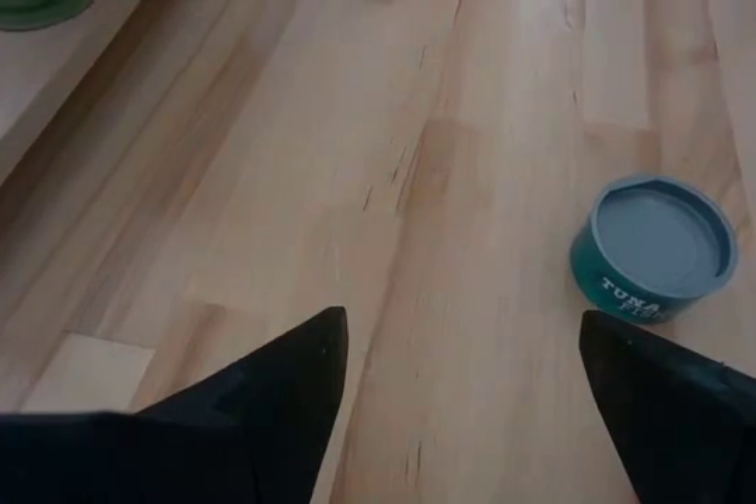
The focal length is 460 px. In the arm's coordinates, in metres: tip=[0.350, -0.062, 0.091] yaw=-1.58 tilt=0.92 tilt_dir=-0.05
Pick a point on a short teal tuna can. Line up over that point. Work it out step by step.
Short teal tuna can: pixel (655, 247)
Where the gripper would land: (445, 430)
Offset right in the picture ≈ 0.097 m
Offset up in the picture ≈ 0.074 m
Picture right, in the arm's axes = (cos(yaw), sin(yaw)) = (cos(-1.58), sin(-1.58)) = (-0.009, -1.000)
Picture up, in the arm's axes = (-sin(yaw), cos(yaw)) = (1.000, -0.009)
Move = offset right × picture right + offset up × picture up = 0.097 × (-0.009, -1.000) + 0.074 × (1.000, -0.009) = (0.073, -0.098) m
New position = tip + move = (0.350, -0.062) + (0.073, -0.098) = (0.423, -0.160) m
Distance to move = √(0.073² + (-0.098)²) = 0.122 m
Lined up to begin with (within 0.02 m)? 0.122 ≥ 0.02, so no
